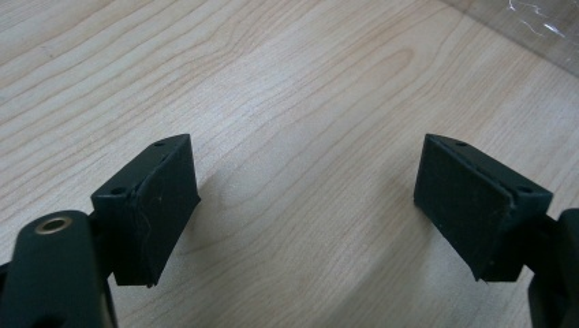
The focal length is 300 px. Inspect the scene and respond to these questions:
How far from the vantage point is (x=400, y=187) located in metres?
0.105

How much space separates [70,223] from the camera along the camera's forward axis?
6.2cm

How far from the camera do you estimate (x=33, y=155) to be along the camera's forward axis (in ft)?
0.350

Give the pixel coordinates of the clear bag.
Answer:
(526, 23)

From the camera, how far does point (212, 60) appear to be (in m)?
0.126

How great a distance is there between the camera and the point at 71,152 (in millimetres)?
108

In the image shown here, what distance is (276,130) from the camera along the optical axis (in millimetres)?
113

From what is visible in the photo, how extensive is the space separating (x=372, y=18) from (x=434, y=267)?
0.111 metres

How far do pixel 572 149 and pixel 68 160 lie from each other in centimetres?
18.8

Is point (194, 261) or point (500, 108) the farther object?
point (500, 108)

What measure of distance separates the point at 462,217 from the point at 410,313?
3.6 cm

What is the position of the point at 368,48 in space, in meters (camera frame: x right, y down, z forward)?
(0.035, -0.051, 0.131)

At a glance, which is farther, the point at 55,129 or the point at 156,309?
the point at 55,129

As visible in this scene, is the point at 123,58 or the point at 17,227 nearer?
the point at 17,227

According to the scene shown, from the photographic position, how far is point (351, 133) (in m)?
0.113

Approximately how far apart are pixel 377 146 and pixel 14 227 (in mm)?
127

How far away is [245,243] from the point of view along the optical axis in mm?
96

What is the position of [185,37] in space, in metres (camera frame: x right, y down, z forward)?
(-0.046, -0.056, 0.131)
